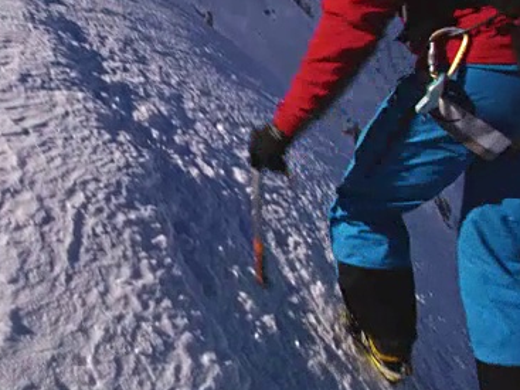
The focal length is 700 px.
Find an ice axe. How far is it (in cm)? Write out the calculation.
Position in the image: (257, 227)
Opposite edges: (252, 168), (262, 287)
Size in pixels = √((262 - 252)² + (287 - 168)²) = 119 px
Physical size ≈ 36.3 cm
Depth = focal length × physical size / size in pixels = 700 × 36.3 / 119 = 213.5 cm
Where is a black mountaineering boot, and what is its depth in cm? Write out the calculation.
Position in the image: (381, 316)
Opposite edges: (367, 268), (400, 380)
Size in pixels = √((400 - 367)² + (380 - 268)²) = 117 px
Physical size ≈ 32.7 cm
Depth = focal length × physical size / size in pixels = 700 × 32.7 / 117 = 195.6 cm
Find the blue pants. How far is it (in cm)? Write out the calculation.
Position in the image: (489, 199)
Opposite edges: (461, 74), (495, 363)
Size in pixels = √((495 - 461)² + (363 - 74)²) = 291 px
Physical size ≈ 72.4 cm
Depth = focal length × physical size / size in pixels = 700 × 72.4 / 291 = 174.2 cm
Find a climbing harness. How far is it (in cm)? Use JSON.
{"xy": [465, 118], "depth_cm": 160.0}
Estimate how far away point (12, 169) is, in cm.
186.4
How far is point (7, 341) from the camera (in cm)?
145.1
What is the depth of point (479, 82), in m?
1.61
